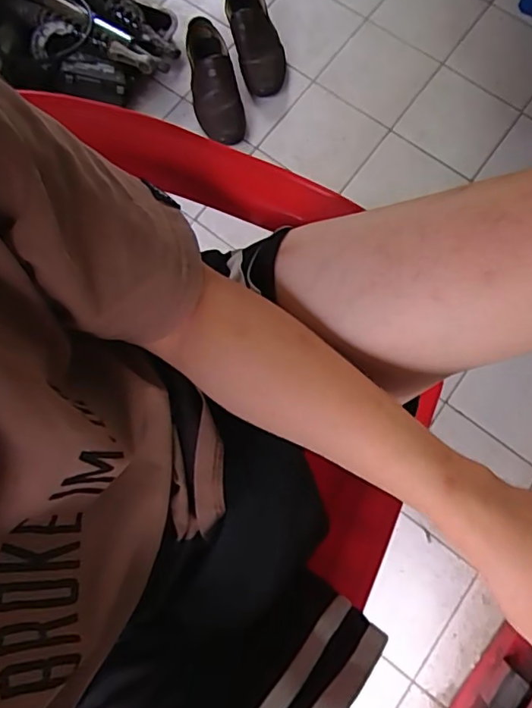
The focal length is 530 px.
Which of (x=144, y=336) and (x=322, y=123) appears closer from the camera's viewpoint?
(x=144, y=336)

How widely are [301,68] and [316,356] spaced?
37.21 inches

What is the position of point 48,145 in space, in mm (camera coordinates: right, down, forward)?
(-108, -106, 266)

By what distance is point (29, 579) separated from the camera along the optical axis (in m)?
0.326

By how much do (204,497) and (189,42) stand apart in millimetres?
1038

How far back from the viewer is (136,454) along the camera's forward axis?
0.373m

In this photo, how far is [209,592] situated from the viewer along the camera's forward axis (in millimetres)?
395

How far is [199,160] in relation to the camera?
1.433 ft

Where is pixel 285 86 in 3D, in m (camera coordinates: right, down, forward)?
(0.042, -0.571, 1.059)

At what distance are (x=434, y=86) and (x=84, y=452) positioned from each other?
105.2cm

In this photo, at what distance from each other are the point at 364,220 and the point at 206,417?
0.183 meters

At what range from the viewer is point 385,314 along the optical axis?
340 mm

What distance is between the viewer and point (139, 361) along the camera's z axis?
393 millimetres

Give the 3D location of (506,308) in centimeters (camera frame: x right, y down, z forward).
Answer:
(14.3, -2.8, 29.8)

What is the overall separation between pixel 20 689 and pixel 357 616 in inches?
12.32

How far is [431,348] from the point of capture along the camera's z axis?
1.108 feet

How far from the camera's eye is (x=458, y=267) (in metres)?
0.303

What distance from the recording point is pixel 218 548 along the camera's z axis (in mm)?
401

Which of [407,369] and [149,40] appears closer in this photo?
[407,369]

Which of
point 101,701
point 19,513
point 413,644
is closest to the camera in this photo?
point 19,513

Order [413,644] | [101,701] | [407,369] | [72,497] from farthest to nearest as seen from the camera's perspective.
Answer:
1. [413,644]
2. [101,701]
3. [407,369]
4. [72,497]

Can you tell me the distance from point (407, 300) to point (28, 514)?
0.246 meters

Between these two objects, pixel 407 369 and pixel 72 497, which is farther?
pixel 407 369
